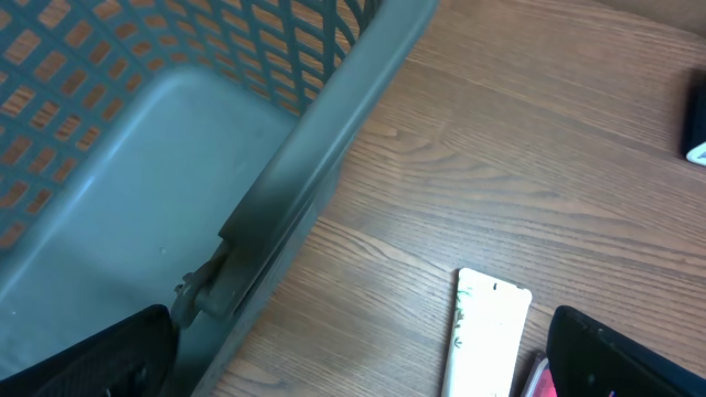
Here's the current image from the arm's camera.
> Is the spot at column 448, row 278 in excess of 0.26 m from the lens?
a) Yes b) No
a)
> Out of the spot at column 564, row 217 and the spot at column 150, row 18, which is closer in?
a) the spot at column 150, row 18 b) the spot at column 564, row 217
a)
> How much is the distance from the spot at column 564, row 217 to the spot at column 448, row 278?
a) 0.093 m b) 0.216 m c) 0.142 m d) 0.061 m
c)
